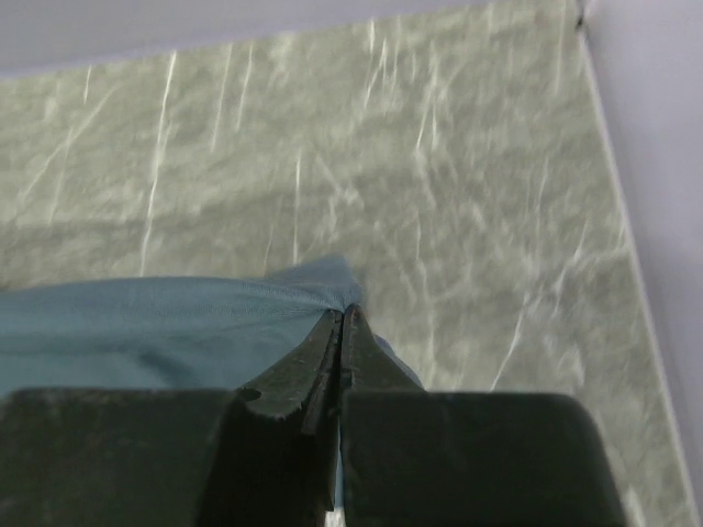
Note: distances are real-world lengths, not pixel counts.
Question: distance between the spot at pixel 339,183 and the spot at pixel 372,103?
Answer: Approximately 7.0 cm

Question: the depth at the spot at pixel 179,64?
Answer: Approximately 34.5 cm

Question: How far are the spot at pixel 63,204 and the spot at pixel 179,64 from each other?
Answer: Approximately 14.4 cm

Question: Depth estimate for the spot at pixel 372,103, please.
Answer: Approximately 34.2 cm

